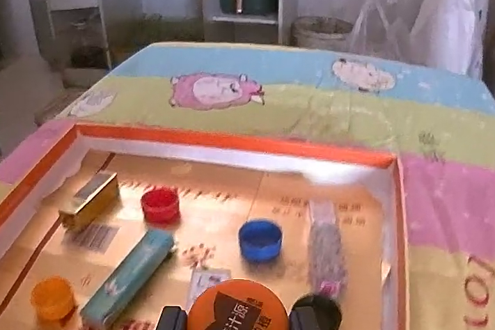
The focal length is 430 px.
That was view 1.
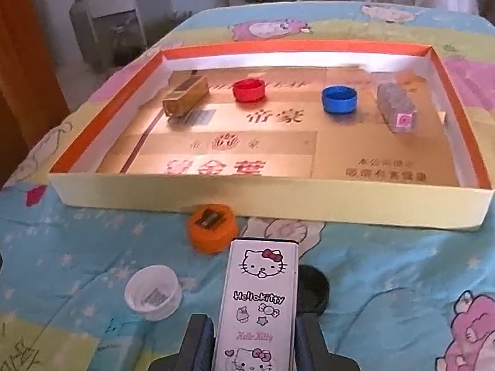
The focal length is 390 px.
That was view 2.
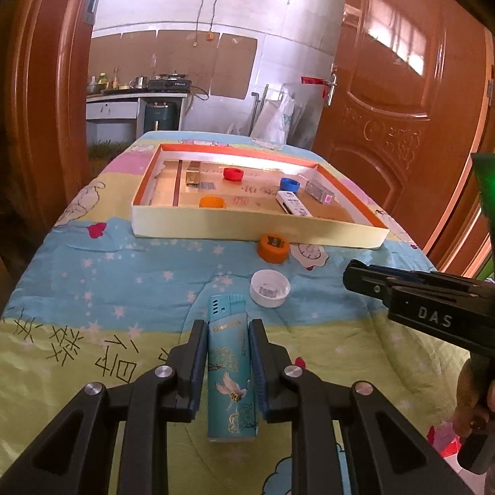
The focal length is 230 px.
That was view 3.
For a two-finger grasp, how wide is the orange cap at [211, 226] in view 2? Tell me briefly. My estimate is 0.030m.
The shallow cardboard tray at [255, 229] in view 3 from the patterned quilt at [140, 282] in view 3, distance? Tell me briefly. approx 0.116m
